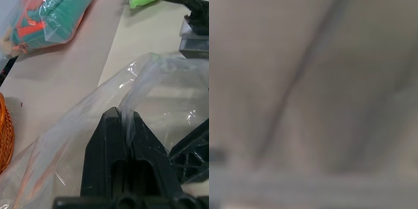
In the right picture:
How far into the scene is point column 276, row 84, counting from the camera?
It's 0.141 m away.
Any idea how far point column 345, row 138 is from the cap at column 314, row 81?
Around 0.024 m, point to point.
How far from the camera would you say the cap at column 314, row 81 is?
Roughly 0.137 m.
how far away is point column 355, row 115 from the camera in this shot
0.136 m, roughly.
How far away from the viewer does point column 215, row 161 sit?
I'd estimate 0.145 m.
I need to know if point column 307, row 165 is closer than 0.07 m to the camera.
Nope
